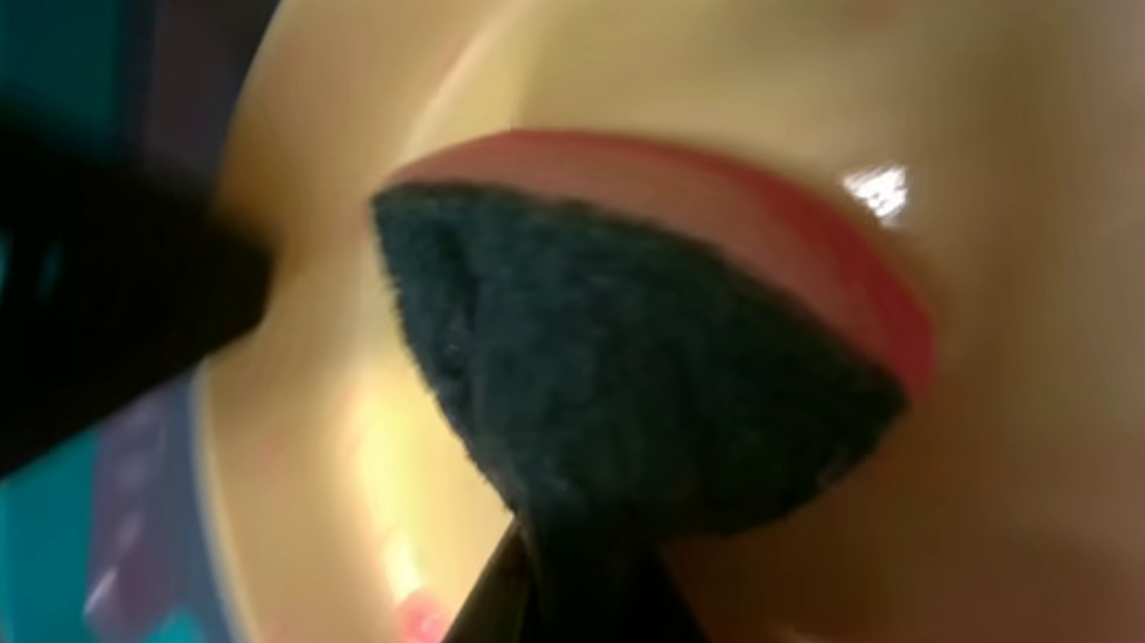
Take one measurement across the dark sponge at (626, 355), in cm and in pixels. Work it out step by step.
Real size: about 3.2 cm
Edge pixels: (588, 525), (656, 229)
Size in the image = sqrt((656 - 588)^2 + (525 - 229)^2) = 304 px
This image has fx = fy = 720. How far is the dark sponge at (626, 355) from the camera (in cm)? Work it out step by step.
Distance = focal length * real size / size in the image = 720 * 3.2 / 304 = 7.6 cm
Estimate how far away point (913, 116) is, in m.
0.07
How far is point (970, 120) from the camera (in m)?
0.07
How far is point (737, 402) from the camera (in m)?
0.08
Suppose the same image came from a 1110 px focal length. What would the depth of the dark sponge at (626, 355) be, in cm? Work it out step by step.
Distance = focal length * real size / size in the image = 1110 * 3.2 / 304 = 11.7 cm
